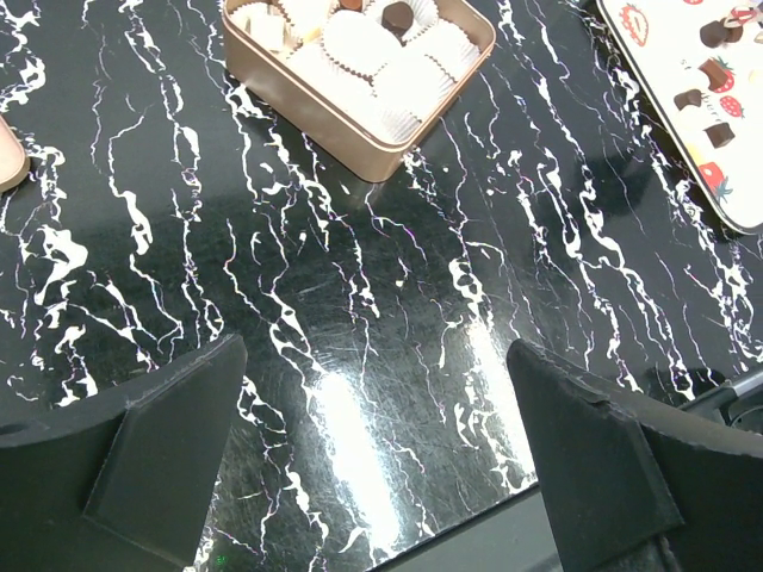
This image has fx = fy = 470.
[INFO] end effector to the box near x=372, y=157 axial: 247 millimeters.
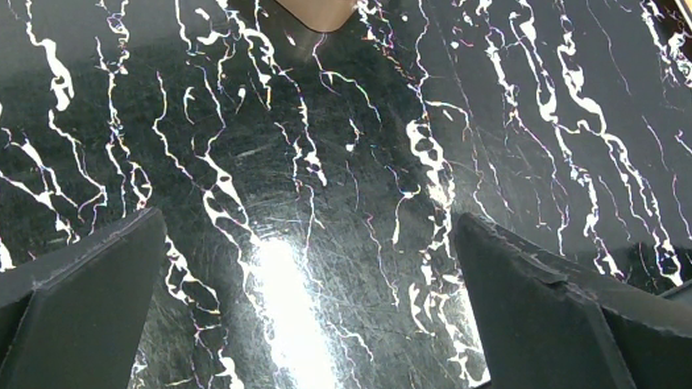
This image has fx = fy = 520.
[INFO] end effector to the brown box near x=322, y=4 axial: 244 millimeters.
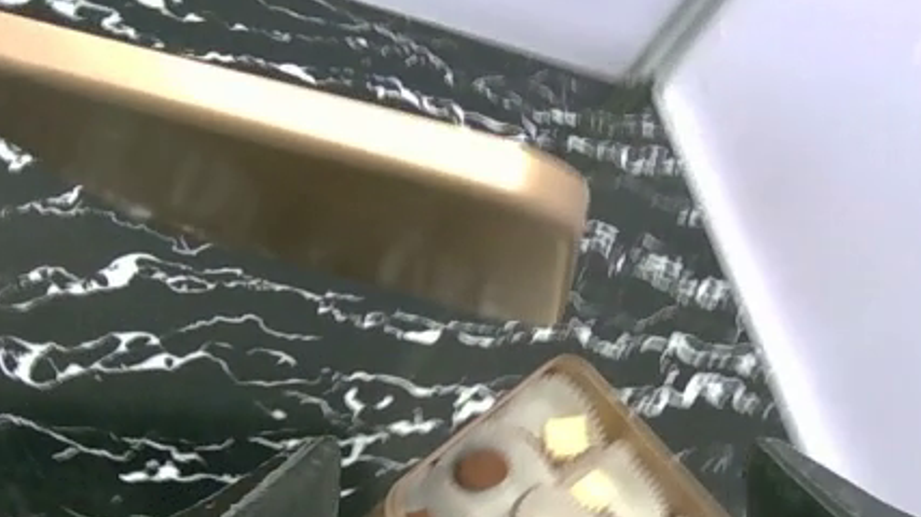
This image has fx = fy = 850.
[INFO] end effector to the chocolate near x=484, y=468 axial: 197 millimeters.
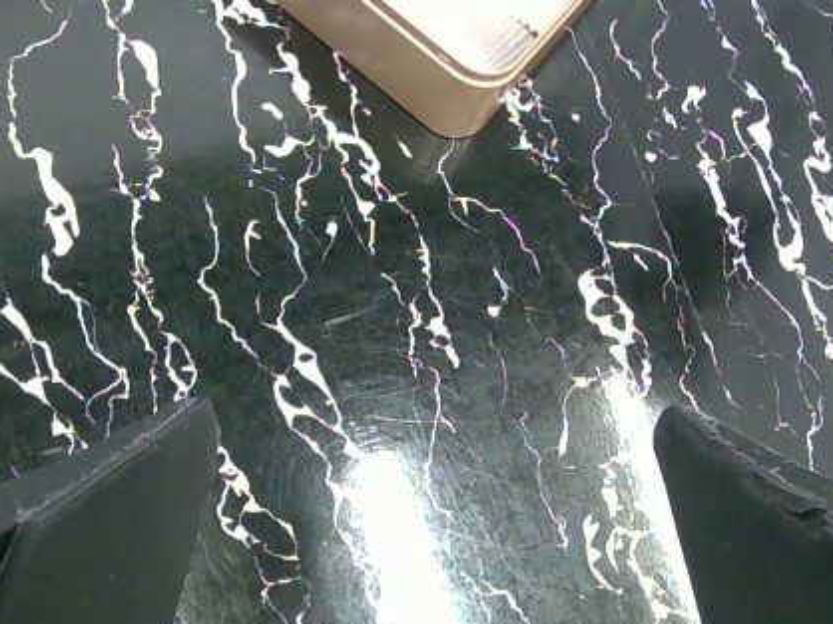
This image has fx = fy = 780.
[INFO] end effector to the brown box near x=455, y=98 axial: 244 millimeters.
